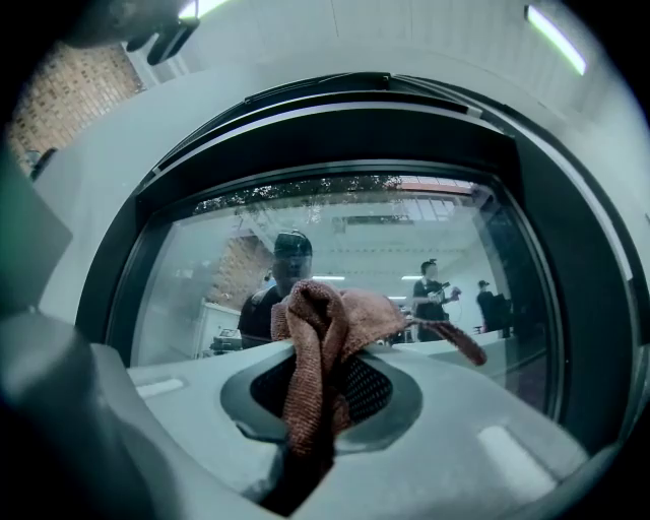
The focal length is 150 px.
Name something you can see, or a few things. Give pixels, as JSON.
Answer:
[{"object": "cloth", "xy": [317, 336]}, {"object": "glass", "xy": [204, 275]}]

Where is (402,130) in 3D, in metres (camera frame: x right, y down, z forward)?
(0.113, -0.194, 0.172)

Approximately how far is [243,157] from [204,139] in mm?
179

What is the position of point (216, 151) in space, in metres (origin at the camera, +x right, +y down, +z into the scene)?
(-0.203, -0.204, 0.212)

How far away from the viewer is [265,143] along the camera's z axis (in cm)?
20.8

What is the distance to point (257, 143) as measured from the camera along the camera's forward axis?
0.207m

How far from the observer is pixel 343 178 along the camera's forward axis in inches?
9.94

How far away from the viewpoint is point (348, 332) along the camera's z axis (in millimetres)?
83

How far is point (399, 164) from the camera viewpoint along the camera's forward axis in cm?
21.8

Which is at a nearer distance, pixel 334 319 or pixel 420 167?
pixel 334 319

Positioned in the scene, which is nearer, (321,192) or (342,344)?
(342,344)

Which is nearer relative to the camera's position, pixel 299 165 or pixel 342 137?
pixel 342 137

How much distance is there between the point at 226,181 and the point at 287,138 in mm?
169

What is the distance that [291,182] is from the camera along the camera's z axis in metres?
0.269

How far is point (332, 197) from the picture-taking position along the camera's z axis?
0.252 m

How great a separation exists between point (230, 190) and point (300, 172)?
16.8 cm

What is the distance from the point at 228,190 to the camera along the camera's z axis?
288 millimetres

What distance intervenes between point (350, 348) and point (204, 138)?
494 millimetres
